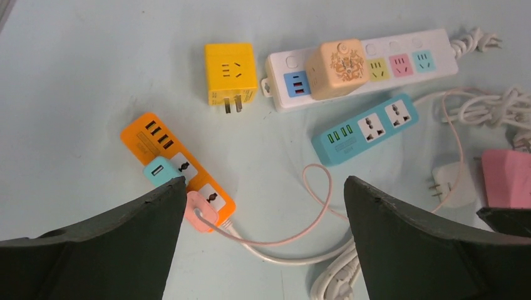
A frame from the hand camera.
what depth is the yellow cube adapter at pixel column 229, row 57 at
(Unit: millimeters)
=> 318 millimeters
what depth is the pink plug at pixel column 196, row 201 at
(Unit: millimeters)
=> 275 millimeters
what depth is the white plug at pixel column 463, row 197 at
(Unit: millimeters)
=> 408 millimeters
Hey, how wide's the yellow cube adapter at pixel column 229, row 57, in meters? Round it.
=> 0.06 meters
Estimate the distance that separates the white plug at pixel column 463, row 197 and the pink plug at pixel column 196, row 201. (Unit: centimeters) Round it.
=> 40 centimeters
